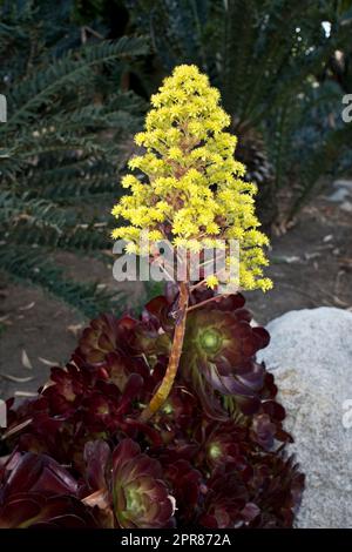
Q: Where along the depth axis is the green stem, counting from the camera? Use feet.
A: I'd say 5.1 feet.
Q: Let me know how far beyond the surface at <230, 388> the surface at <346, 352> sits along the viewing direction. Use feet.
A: By about 1.3 feet.
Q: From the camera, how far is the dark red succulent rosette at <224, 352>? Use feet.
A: The depth is 5.3 feet.
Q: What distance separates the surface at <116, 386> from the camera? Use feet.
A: Maybe 5.3 feet.
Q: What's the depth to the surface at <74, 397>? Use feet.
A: About 5.4 feet.
